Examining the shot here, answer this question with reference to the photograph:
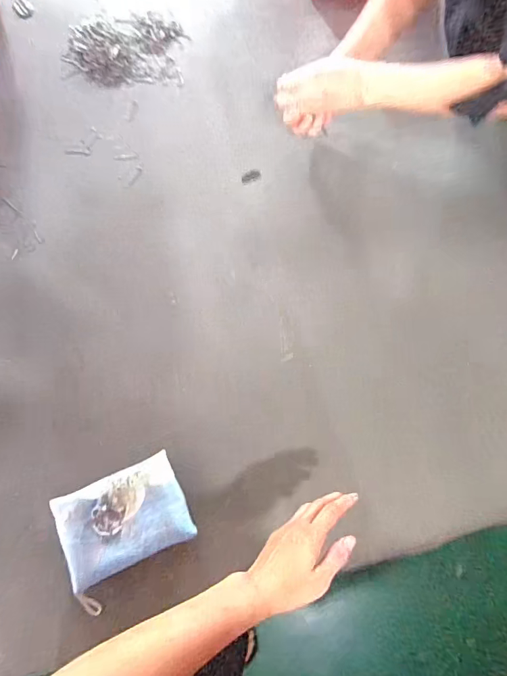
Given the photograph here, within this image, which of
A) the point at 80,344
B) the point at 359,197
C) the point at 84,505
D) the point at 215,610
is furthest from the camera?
the point at 359,197

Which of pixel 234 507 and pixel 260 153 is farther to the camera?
pixel 260 153

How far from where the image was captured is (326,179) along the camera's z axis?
2.335 feet

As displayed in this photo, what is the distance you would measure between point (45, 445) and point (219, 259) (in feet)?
1.26

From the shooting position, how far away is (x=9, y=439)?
0.60 m

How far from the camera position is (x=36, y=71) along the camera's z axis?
2.507 feet

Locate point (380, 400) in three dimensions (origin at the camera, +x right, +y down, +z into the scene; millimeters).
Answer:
(193, 95, 622)

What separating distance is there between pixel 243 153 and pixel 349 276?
11.53 inches

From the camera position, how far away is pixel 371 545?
0.56 metres

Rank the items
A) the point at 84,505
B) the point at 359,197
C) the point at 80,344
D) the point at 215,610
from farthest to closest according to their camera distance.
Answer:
the point at 359,197 > the point at 80,344 > the point at 84,505 > the point at 215,610

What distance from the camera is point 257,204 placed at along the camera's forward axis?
0.71 meters

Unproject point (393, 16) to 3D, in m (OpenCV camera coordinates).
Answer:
(0.217, -0.500, 0.639)

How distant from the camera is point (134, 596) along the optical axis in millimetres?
550

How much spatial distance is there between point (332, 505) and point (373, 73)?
579 mm

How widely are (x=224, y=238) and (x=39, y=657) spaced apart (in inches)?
25.06

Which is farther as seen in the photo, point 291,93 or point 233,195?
point 233,195

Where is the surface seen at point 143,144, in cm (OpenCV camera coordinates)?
(-19.4, -34.2, 72.7)

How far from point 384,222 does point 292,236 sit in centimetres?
15.7

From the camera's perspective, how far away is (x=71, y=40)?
0.78m

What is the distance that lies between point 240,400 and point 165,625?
30.0 centimetres

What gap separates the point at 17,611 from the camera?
0.54 meters

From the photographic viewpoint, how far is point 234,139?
734mm
